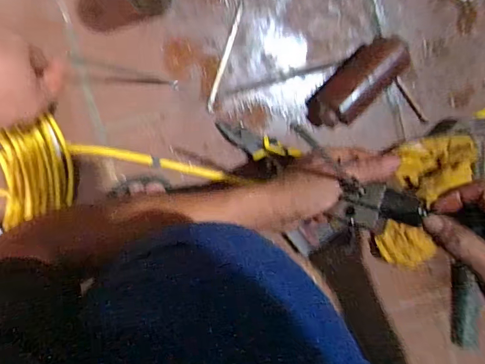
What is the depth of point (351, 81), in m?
0.507
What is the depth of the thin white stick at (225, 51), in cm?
54.2
